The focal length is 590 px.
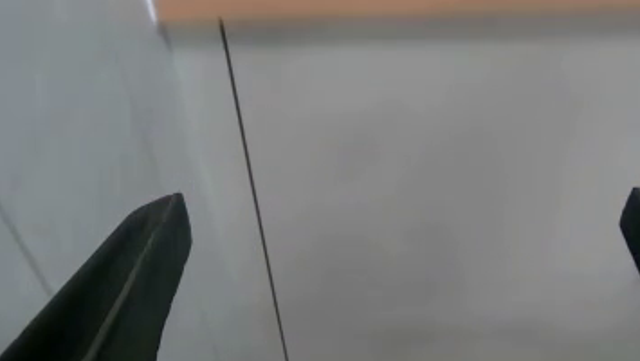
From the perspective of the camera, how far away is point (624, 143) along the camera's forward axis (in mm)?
353

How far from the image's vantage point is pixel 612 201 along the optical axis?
38.2cm

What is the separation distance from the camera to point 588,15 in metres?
0.307

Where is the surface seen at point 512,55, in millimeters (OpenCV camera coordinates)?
(106, -68, 322)

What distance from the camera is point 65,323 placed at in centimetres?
9.0

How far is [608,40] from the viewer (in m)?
0.314

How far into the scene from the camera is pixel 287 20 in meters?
0.320

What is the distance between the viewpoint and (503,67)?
1.073 feet

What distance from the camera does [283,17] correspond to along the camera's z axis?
31.9 cm

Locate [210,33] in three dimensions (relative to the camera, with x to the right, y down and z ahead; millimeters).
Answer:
(-60, -80, 341)

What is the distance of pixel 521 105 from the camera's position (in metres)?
0.341
